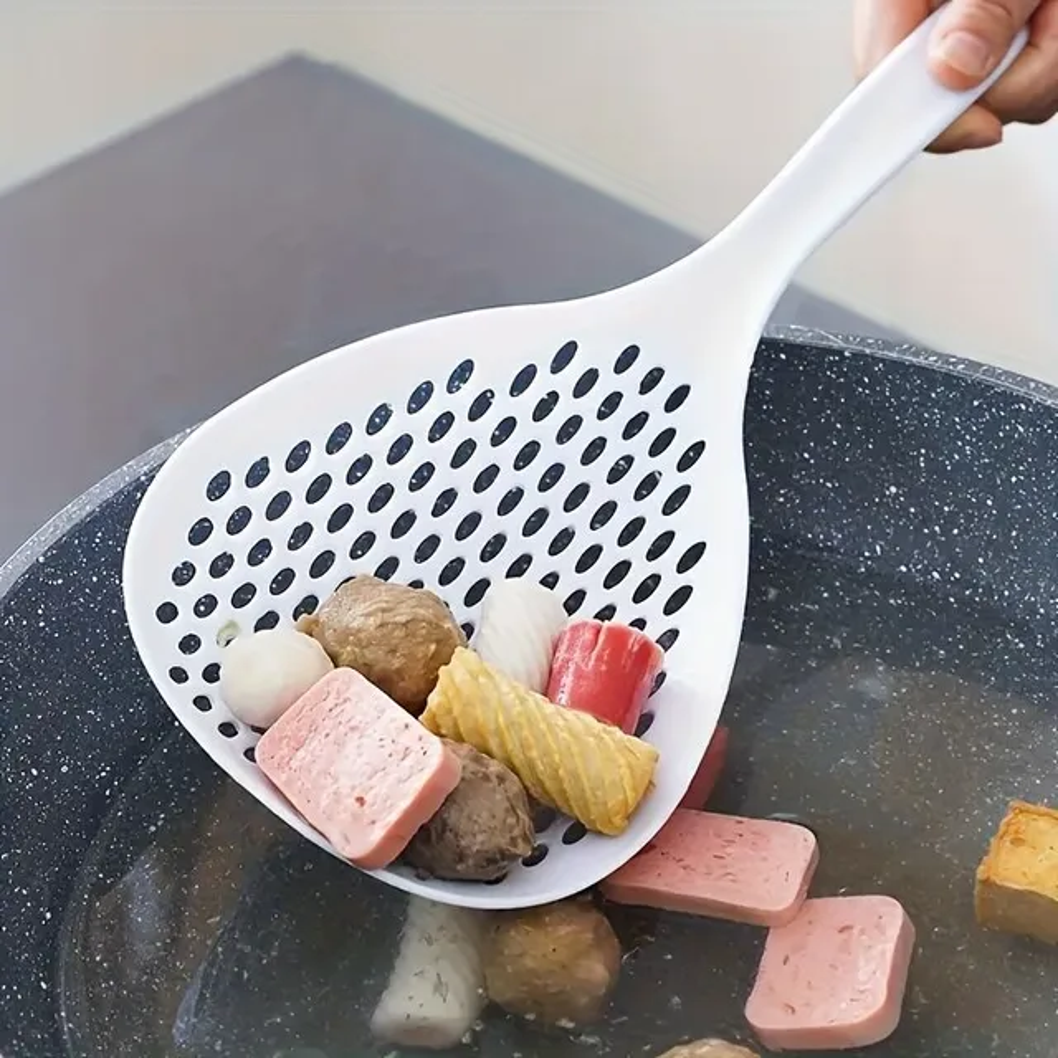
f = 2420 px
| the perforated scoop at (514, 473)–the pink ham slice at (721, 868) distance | 12.3 cm |
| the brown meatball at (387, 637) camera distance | 62.0 cm |
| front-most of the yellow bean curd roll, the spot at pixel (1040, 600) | the yellow bean curd roll |
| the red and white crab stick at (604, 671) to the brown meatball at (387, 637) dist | 5.6 cm |
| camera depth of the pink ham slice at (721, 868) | 61.7 cm |
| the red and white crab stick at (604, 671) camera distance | 62.1 cm |
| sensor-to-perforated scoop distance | 66.3 cm |
